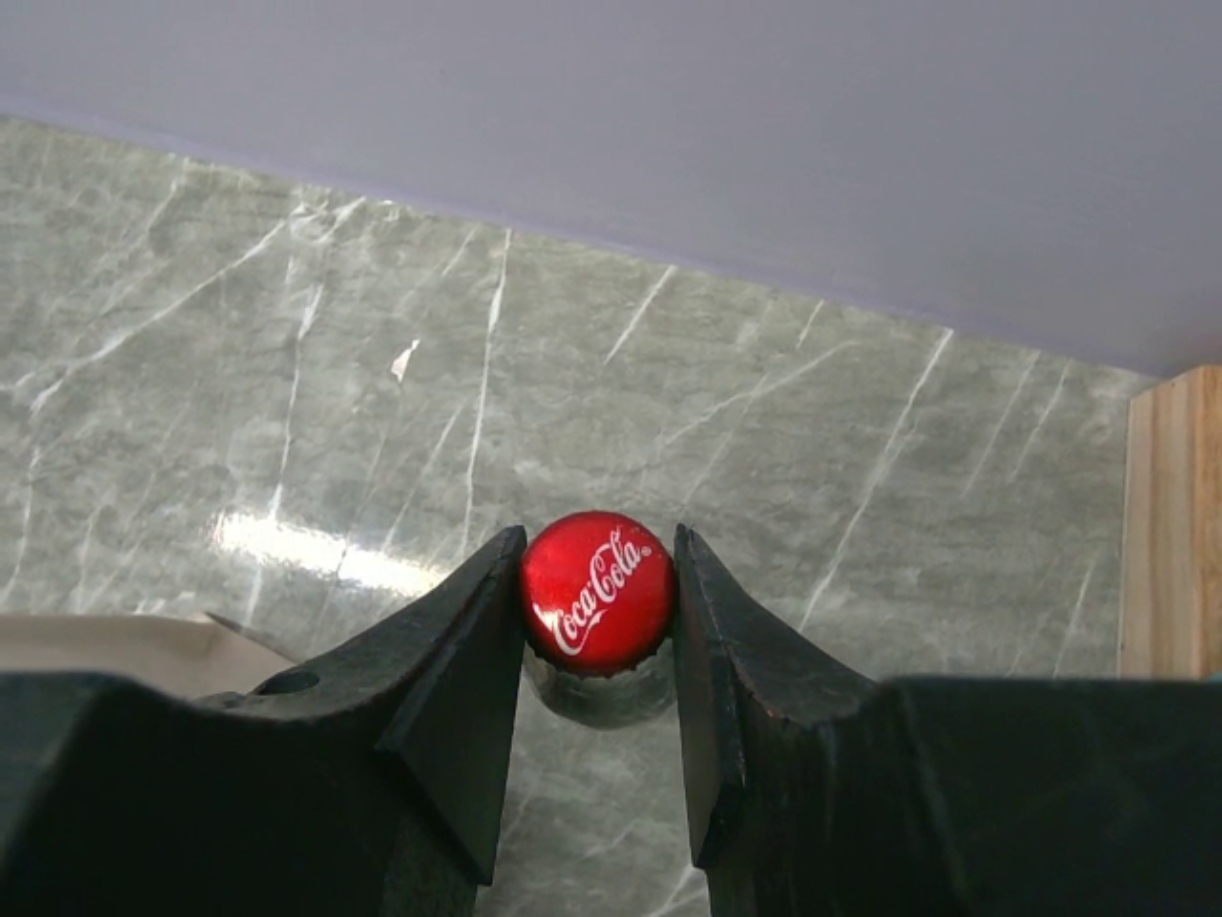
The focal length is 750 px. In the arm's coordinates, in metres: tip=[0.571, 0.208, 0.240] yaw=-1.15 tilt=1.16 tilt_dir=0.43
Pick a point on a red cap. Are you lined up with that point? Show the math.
Red cap: at (596, 568)
Going straight down, the gripper lands at: (598, 547)
Gap right in the image ≈ 0.001 m
Gap up in the image ≈ -0.007 m
Image right, in the arm's axes = (cos(yaw), sin(yaw)) = (cos(-1.15), sin(-1.15)) = (0.408, -0.913)
Image up, in the arm's axes = (-sin(yaw), cos(yaw)) = (0.913, 0.408)
Move = gap right × image right + gap up × image up = 0.001 × (0.408, -0.913) + (-0.007) × (0.913, 0.408) = (-0.006, -0.004) m
Target = tip + move = (0.571, 0.208) + (-0.006, -0.004) = (0.565, 0.204) m
Distance to move = √((-0.006)² + (-0.004)²) = 0.007 m
Lined up (within 0.02 m)? 0.007 < 0.02, so yes
